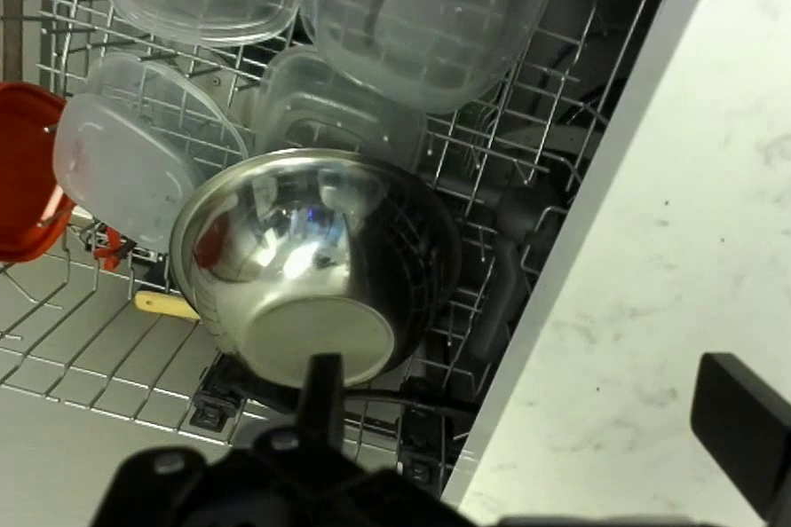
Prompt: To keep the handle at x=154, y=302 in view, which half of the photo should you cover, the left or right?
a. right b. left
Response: a

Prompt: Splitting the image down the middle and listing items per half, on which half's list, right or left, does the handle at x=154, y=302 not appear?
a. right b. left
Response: a

